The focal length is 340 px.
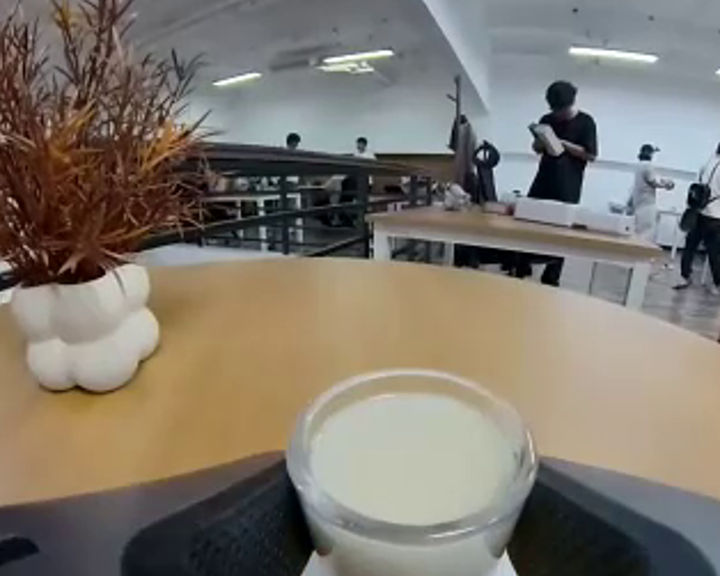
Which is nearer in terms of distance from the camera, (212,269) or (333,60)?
(212,269)

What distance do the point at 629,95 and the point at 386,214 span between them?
5.872 metres

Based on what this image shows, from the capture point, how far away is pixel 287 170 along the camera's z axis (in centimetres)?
131.9

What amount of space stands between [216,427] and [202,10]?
618.2 cm

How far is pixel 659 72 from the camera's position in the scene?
379.1cm

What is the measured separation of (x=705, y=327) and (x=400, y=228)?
267.7 cm

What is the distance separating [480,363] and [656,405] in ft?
0.468

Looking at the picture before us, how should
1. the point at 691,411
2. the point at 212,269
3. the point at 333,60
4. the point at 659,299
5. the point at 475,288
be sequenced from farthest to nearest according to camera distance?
the point at 333,60 > the point at 659,299 > the point at 212,269 > the point at 475,288 > the point at 691,411

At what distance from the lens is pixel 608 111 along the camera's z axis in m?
4.476

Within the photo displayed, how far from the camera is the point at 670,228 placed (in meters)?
4.376

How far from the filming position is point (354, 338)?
1.061 ft

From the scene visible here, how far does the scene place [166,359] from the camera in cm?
28.6

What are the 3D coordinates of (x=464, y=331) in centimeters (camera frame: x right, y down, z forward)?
(10.3, 4.4, 33.1)

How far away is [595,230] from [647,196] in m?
4.167

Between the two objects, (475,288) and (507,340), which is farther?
(475,288)

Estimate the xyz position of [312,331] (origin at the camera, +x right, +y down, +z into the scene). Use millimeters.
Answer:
(-46, 42, 339)

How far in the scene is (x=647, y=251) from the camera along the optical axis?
32.25 inches

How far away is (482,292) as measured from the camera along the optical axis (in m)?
0.441

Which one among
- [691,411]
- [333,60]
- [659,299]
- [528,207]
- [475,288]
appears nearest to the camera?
[691,411]

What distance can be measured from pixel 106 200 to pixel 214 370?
0.146m

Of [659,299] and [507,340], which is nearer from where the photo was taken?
[507,340]

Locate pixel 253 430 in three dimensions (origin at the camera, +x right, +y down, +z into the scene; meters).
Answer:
(-0.066, 0.085, 0.202)

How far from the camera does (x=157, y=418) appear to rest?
0.685 ft
